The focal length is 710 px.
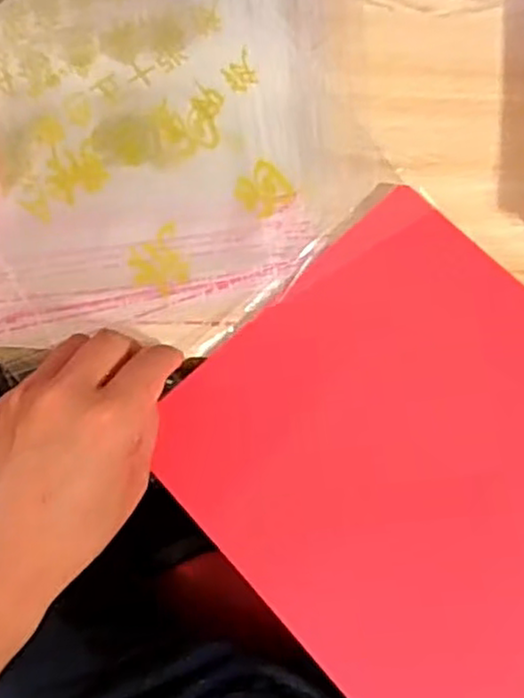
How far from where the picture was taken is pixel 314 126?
1.371 feet

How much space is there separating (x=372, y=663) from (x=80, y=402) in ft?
0.598

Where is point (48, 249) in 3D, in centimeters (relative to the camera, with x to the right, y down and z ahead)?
(-12.2, -5.7, 39.4)

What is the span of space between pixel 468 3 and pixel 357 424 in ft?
0.903

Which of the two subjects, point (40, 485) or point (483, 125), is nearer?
point (40, 485)

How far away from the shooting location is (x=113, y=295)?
0.392 m

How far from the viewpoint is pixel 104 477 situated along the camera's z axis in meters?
0.298

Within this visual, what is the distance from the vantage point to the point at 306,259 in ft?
1.314

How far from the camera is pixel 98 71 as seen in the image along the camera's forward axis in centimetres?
41.5

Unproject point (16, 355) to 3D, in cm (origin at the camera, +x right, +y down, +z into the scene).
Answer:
(-13.5, 0.3, 38.2)

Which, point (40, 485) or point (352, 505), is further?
point (352, 505)

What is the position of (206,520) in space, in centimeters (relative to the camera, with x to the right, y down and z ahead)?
(-2.8, 8.5, 36.0)

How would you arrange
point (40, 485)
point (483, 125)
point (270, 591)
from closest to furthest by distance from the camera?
1. point (40, 485)
2. point (270, 591)
3. point (483, 125)

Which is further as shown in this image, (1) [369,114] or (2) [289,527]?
(1) [369,114]

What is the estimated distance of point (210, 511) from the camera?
36.1cm

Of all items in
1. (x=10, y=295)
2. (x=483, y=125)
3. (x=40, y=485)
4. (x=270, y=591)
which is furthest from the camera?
(x=483, y=125)

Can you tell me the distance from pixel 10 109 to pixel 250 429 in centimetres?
23.5

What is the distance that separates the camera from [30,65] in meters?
0.413

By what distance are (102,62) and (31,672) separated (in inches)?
15.58

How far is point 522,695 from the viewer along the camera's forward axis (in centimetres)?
34.5

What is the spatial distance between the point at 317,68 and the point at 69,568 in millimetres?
313

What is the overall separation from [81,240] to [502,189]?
0.244 metres

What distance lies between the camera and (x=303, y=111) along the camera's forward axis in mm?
419
